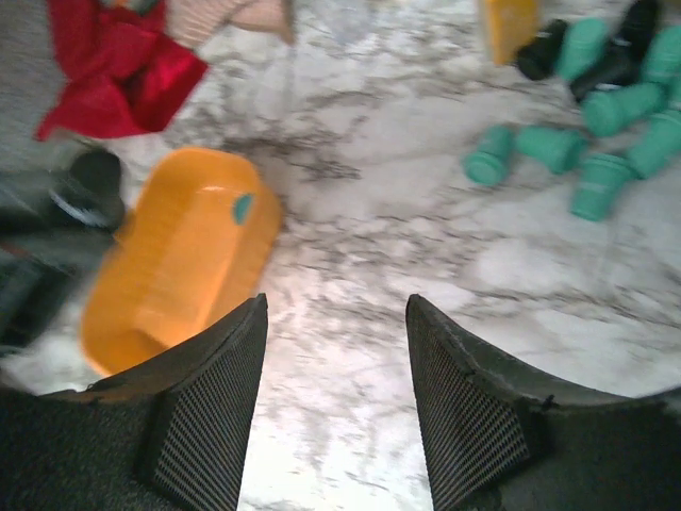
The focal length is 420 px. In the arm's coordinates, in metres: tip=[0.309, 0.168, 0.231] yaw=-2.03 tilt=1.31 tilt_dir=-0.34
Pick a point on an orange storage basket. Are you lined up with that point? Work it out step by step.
Orange storage basket: pixel (199, 233)
Going straight down, the gripper lands at: (454, 378)
Error right in the image ≈ -0.271 m
Error up in the image ≈ 0.177 m
Image right, in the arm's axes = (cos(yaw), sin(yaw)) = (cos(-2.03), sin(-2.03)) = (-0.443, -0.896)
Image up, in the arm's axes = (-sin(yaw), cos(yaw)) = (0.896, -0.443)
Move = error right * image right + error up * image up = -0.271 * (-0.443, -0.896) + 0.177 * (0.896, -0.443) = (0.279, 0.164) m
Goal = tip + move = (0.309, 0.168) + (0.279, 0.164) = (0.588, 0.332) m
Length of the move = sqrt(0.279^2 + 0.164^2) = 0.324 m
Lined up (within 0.02 m)? 0.324 >= 0.02, so no
